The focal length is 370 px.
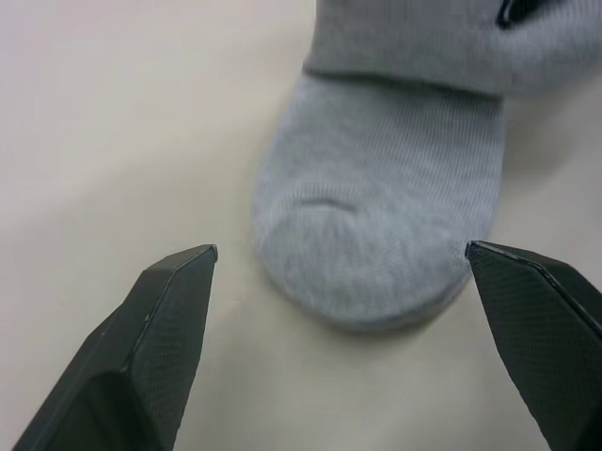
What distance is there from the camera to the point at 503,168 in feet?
0.41

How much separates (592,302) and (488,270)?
28 mm

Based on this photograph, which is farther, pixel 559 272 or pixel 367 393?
pixel 367 393

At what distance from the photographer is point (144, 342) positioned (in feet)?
0.20

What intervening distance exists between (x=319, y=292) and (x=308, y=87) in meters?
0.09

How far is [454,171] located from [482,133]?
0.02 m

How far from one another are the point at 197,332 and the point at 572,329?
0.07 m

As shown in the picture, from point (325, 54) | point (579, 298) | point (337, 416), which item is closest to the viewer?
point (579, 298)

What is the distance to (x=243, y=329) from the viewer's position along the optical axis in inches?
4.40

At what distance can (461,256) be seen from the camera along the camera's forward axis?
4.30 inches

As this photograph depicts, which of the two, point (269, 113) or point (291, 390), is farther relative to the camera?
point (269, 113)

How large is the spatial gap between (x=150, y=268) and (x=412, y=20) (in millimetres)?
104

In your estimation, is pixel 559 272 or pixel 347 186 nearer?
pixel 559 272

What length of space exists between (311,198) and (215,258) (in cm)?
4.0

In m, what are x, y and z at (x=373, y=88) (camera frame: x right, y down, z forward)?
(0.030, -0.053, 0.143)

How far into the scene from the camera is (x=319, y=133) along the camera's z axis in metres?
0.14

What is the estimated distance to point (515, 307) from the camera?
0.261 ft

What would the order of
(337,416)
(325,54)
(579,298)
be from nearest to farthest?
1. (579,298)
2. (337,416)
3. (325,54)

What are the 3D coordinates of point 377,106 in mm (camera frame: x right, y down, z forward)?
(31, -45, 140)

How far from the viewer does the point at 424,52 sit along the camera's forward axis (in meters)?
0.12

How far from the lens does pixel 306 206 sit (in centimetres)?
12.0

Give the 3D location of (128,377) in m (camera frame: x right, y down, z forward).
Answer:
(-0.026, 0.023, 0.056)

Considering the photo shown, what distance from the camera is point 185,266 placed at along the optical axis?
7.9cm
